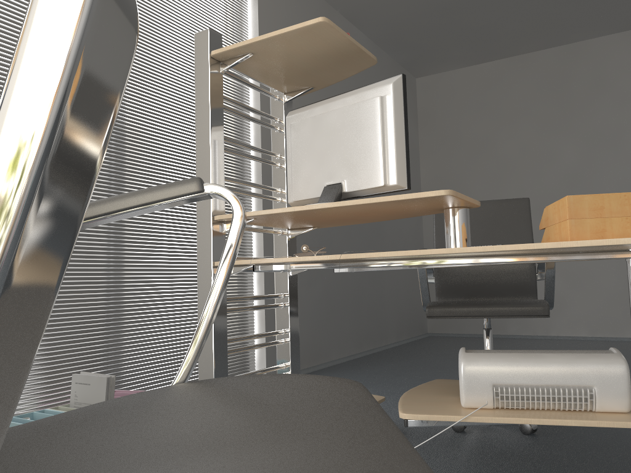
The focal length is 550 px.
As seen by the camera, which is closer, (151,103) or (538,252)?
(538,252)

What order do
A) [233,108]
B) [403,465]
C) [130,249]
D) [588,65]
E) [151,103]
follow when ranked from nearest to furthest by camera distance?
[403,465] → [130,249] → [151,103] → [233,108] → [588,65]

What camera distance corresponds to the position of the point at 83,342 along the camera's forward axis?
8.13 ft

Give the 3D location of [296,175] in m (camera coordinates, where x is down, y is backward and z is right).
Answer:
(-0.22, -1.99, -0.07)

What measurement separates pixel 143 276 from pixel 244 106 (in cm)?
114

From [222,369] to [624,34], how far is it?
538 centimetres

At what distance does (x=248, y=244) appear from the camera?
141 inches

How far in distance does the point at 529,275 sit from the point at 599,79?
12.3 ft

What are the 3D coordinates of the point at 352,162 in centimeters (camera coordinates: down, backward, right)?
(-25, -181, 12)

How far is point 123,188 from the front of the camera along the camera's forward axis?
8.96ft

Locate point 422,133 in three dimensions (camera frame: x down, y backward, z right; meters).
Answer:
(-1.20, -6.34, 1.24)

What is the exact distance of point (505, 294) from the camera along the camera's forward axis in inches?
106

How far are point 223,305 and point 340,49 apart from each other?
983 millimetres

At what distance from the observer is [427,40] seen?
17.8 feet

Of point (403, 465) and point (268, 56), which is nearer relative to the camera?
point (403, 465)

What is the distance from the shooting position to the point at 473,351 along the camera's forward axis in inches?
63.3

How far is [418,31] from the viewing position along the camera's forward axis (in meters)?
5.20

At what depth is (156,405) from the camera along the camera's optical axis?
521 millimetres

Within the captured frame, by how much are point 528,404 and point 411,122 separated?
16.4ft

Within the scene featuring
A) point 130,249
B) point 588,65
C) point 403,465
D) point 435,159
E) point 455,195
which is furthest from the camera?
point 435,159

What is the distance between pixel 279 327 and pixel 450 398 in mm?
837

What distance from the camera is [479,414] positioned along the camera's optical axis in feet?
4.85

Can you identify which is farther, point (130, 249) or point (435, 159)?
point (435, 159)
